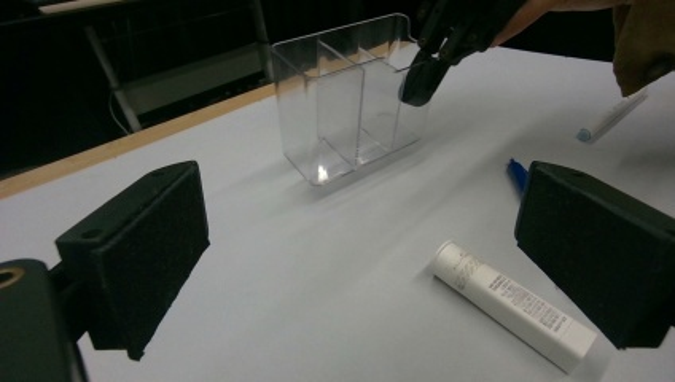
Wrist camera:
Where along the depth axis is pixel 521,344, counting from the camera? 190 millimeters
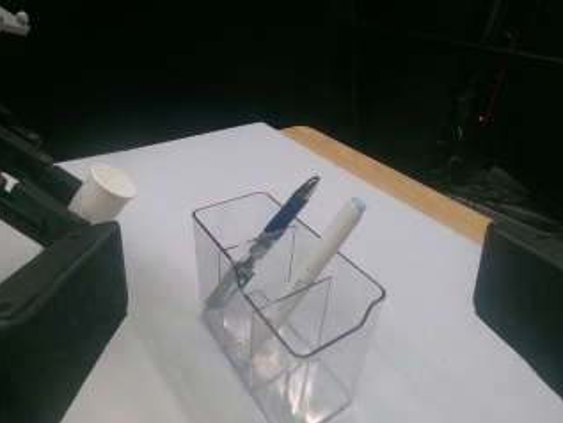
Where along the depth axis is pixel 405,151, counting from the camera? 1714 millimeters
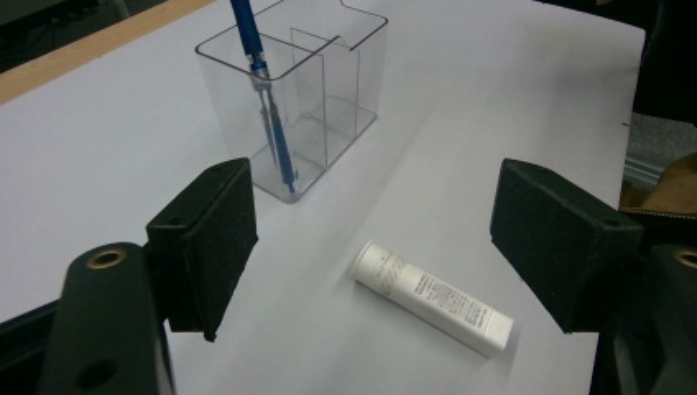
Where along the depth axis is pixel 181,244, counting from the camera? 72 millimeters
